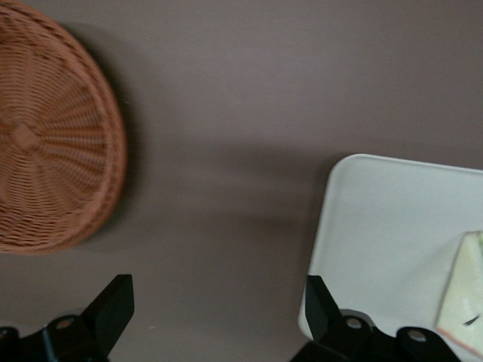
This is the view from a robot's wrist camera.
In the left-right direction, the basket at column 45, row 143 is displaced from the claw by 0.238 metres to the left.
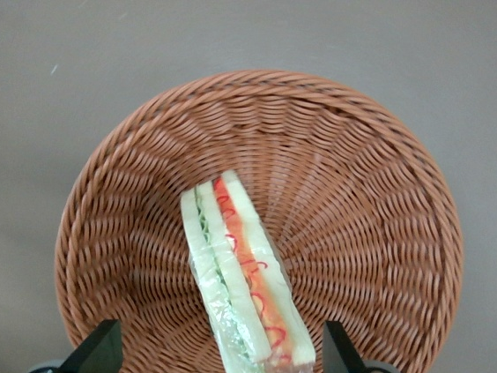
In the left-right direction, the sandwich at column 241, row 282 is displaced from the claw by 0.007 metres to the right.
